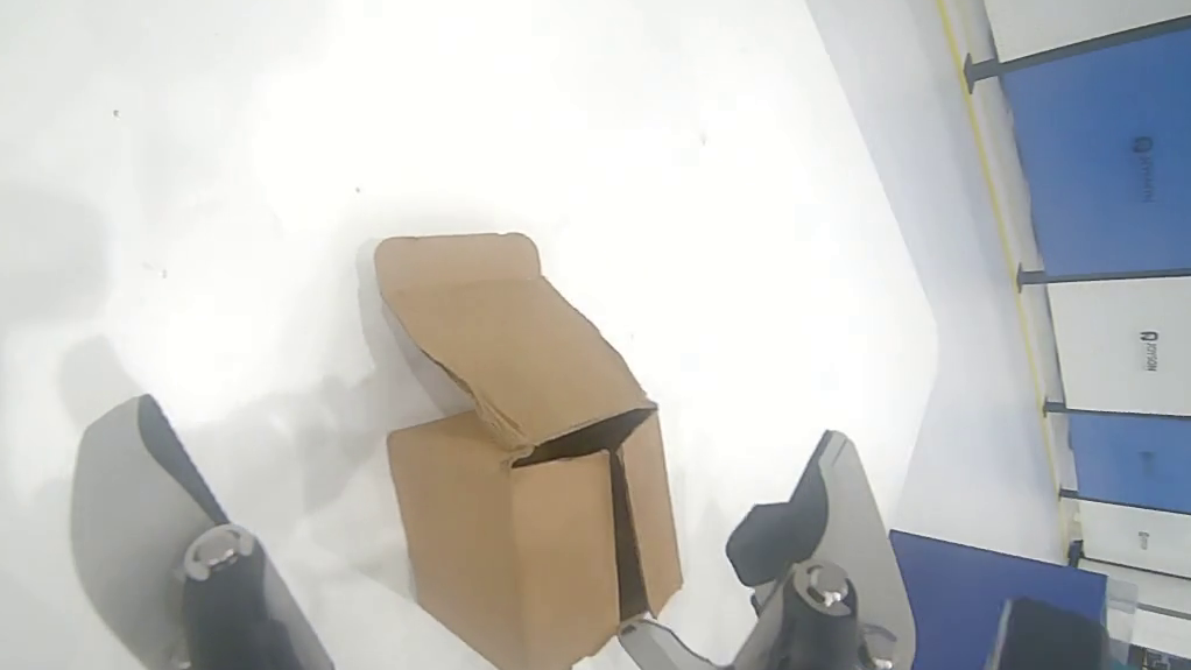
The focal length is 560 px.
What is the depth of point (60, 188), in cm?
16.4
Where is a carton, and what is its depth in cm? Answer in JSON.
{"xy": [526, 540], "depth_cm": 18.1}
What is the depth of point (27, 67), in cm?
15.6
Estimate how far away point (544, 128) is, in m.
0.281
